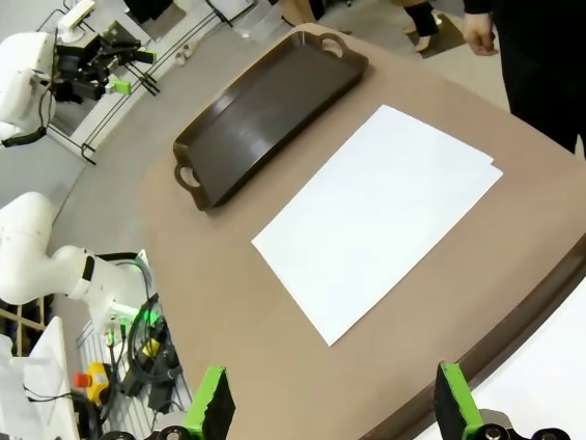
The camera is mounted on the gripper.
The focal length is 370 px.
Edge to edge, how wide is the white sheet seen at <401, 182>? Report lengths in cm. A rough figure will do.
30

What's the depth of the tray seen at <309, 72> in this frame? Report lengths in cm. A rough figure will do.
67

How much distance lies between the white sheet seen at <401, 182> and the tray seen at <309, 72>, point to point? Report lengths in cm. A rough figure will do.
36

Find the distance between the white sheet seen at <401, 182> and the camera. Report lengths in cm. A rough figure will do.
48

